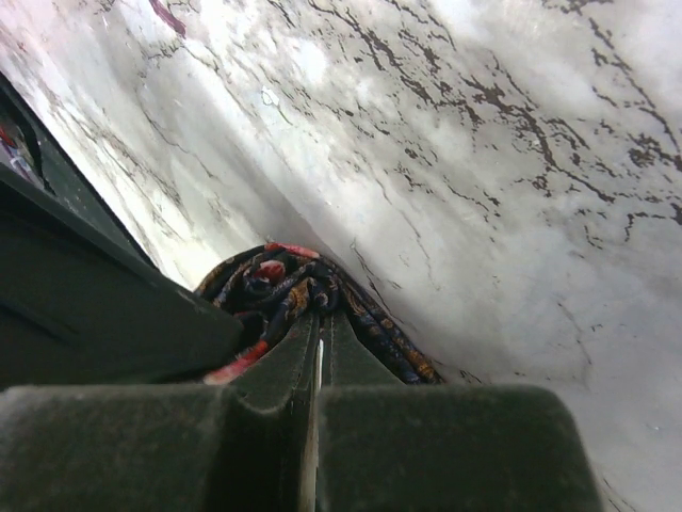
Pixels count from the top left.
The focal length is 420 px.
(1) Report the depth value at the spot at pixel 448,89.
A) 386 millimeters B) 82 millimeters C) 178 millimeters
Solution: B) 82 millimeters
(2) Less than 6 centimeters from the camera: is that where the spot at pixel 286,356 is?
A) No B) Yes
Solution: A) No
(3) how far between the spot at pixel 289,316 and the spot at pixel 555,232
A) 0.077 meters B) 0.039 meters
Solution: A) 0.077 meters
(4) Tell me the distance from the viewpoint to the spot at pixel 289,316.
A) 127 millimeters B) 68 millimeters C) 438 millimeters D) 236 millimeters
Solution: A) 127 millimeters
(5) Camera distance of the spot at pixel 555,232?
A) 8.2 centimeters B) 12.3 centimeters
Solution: A) 8.2 centimeters
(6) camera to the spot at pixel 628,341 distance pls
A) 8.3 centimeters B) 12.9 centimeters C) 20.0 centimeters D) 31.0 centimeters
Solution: A) 8.3 centimeters
